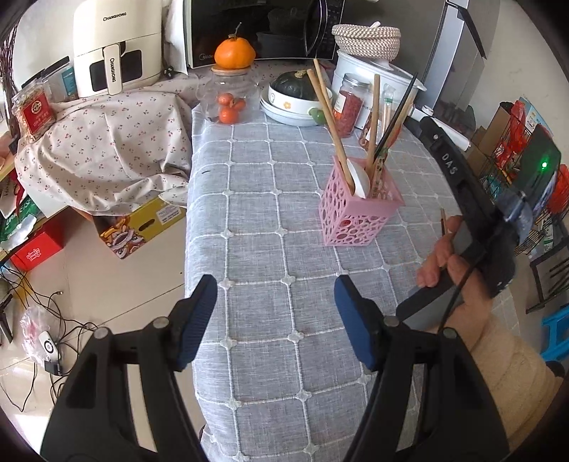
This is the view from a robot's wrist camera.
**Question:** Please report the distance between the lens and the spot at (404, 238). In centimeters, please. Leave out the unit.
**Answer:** 31.1

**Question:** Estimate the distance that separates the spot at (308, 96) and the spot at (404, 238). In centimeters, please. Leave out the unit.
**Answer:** 34.5

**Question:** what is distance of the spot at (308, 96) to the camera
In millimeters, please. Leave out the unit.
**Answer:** 413

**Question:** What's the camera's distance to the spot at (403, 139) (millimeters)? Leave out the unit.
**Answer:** 501

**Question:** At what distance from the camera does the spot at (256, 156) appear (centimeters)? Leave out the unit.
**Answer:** 37.9

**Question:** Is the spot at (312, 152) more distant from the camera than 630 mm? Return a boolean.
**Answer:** false

